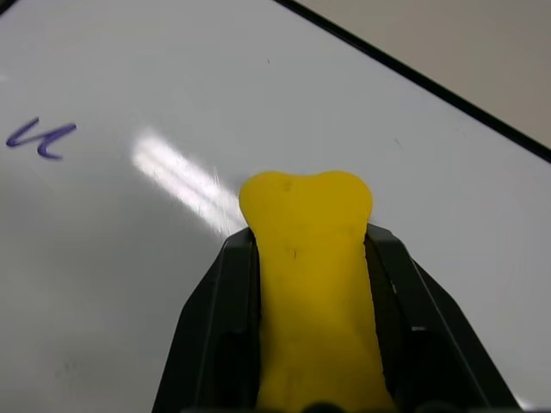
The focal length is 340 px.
Q1. What is the distance between the camera and the spot at (296, 265)? Round it.
A1. 3 inches.

Q2. Which one is more distant from the lens: the spot at (308, 106) or the spot at (390, 396)?
A) the spot at (390, 396) B) the spot at (308, 106)
A2. B

Q3. What's the length of the vector from the spot at (318, 260) to the spot at (308, 106)?
A) 4 inches B) 2 inches
A3. B

Q4. Let me know the depth of the spot at (312, 387).
A) 3 inches B) 1 inch
A4. A

Q5. How far away does the spot at (306, 244) sit from the point where this was shot?
A) 2 inches B) 3 inches C) 6 inches D) 12 inches
A5. B

Q6. how about the spot at (368, 366), is it farther than 2 inches from the camera
A) Yes B) No
A6. A

Q7. From the camera, how far is the spot at (318, 260)?
A) 2 inches B) 3 inches
A7. B

